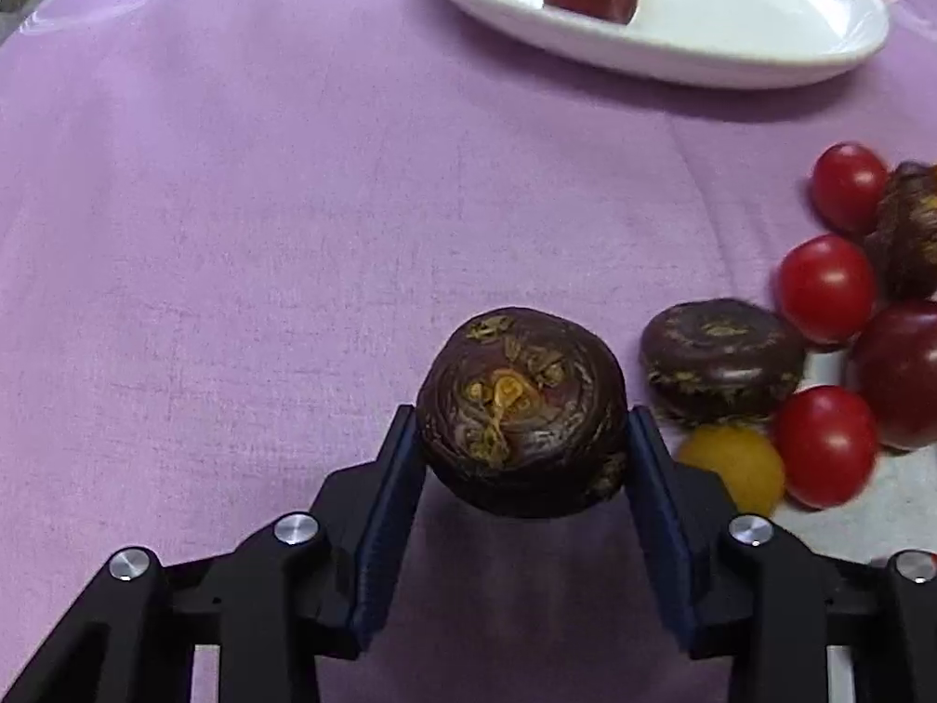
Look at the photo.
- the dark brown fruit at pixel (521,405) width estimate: 4.1 centimetres
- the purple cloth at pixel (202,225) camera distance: 16.6 centimetres
